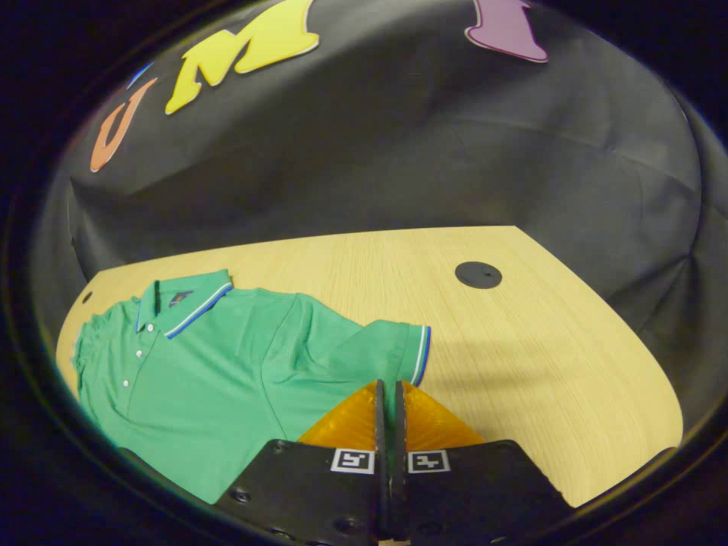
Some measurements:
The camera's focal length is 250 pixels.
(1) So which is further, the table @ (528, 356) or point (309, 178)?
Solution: point (309, 178)
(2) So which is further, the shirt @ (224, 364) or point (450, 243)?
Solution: point (450, 243)
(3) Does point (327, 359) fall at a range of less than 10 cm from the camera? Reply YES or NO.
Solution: NO
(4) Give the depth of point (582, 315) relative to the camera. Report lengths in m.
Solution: 0.163
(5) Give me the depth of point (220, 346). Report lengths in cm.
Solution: 17.9
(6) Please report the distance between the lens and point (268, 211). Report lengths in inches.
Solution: 14.9
